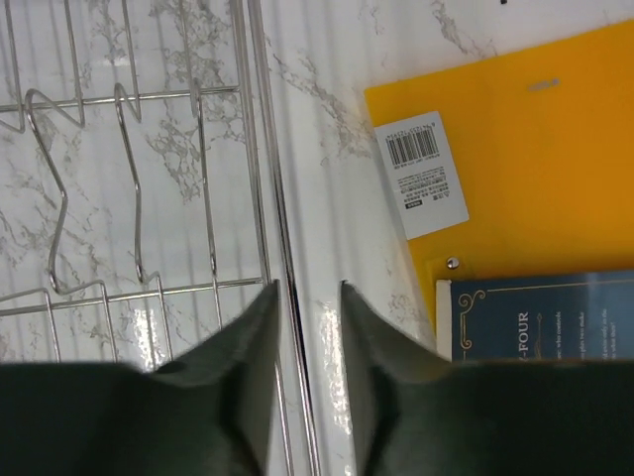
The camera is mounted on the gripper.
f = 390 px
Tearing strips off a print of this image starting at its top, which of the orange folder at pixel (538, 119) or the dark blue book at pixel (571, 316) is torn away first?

the orange folder

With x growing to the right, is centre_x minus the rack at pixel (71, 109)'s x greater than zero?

yes

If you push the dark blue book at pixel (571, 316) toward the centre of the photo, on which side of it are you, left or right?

right

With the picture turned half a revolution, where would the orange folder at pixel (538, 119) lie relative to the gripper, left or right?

left

